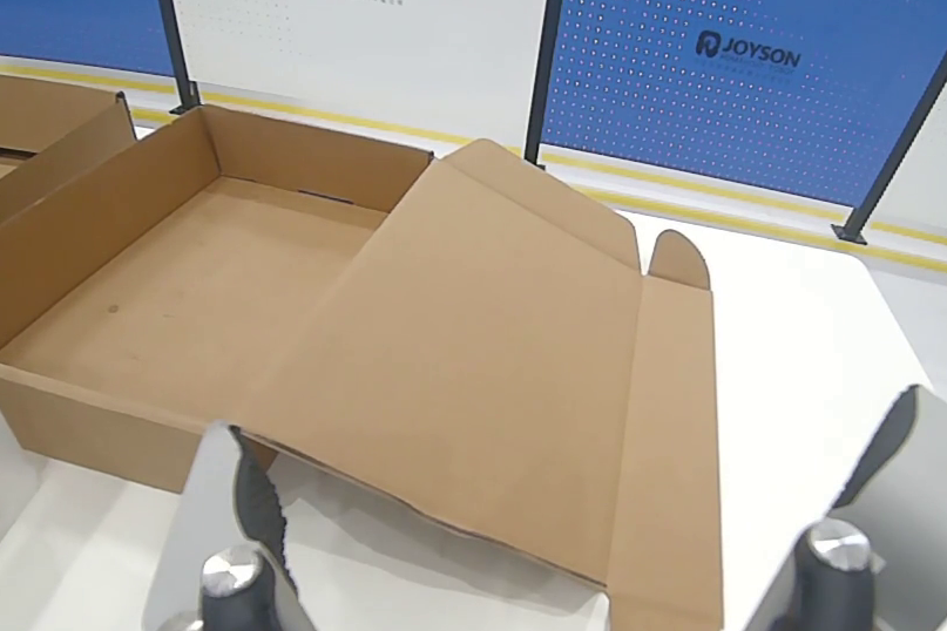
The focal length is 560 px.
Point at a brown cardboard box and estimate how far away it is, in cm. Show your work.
Pixel: (455, 334)
Endpoints: (27, 208), (717, 463)
Size in the image = sqrt((717 - 27)**2 + (463 - 208)**2) = 736 px
Actual size ~ 48.4 cm
Distance from the camera = focal length * actual size / size in the image = 560 * 48.4 / 736 = 36.8 cm
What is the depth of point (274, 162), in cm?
49.7
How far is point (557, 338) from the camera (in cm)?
39.1
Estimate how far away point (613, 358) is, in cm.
40.6
